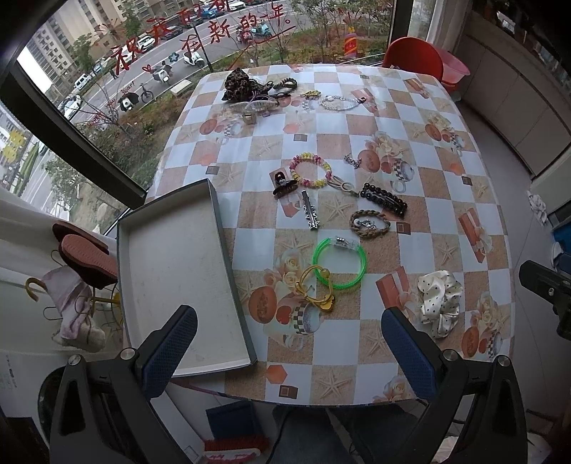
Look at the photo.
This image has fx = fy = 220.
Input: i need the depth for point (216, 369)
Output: I'd say 26.0 centimeters.
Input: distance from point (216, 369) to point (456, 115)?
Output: It's about 75.0 centimeters.
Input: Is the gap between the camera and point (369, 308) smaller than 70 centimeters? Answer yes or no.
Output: Yes
